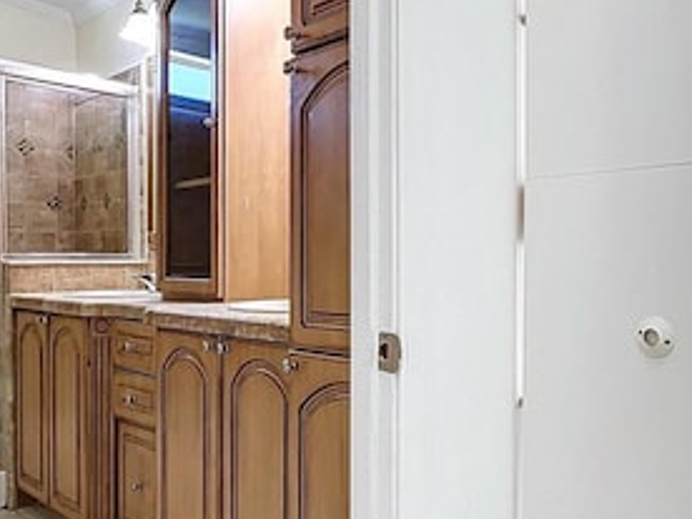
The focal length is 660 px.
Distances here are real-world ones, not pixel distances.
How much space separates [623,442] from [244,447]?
103 cm

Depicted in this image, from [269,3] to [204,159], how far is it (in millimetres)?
591

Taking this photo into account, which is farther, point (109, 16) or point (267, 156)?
point (109, 16)

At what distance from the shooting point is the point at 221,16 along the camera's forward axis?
2.33 meters

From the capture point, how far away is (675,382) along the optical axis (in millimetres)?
900

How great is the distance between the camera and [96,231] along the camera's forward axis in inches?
150

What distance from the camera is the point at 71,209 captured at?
383 centimetres

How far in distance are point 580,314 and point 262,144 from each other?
1567 mm

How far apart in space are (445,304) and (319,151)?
52 cm

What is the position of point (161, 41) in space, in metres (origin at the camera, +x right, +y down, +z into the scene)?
(-0.63, -0.80, 2.64)

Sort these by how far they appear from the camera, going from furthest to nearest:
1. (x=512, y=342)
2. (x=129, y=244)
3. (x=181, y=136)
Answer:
(x=129, y=244) → (x=181, y=136) → (x=512, y=342)

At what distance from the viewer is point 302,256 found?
146 centimetres

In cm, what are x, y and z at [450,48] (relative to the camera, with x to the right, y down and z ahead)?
(18, -34, 106)

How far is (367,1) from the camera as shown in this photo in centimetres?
101

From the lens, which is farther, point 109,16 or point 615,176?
point 109,16

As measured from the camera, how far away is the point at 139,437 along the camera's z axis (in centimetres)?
241

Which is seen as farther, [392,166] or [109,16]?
[109,16]

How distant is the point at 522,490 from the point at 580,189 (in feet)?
1.81

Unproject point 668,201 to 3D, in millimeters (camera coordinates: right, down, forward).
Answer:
(490, -88, 908)

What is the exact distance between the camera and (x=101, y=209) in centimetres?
382

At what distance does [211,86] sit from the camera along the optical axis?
7.83 feet

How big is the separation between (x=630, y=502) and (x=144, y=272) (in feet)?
10.2

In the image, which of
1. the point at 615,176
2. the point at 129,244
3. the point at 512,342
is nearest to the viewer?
the point at 615,176
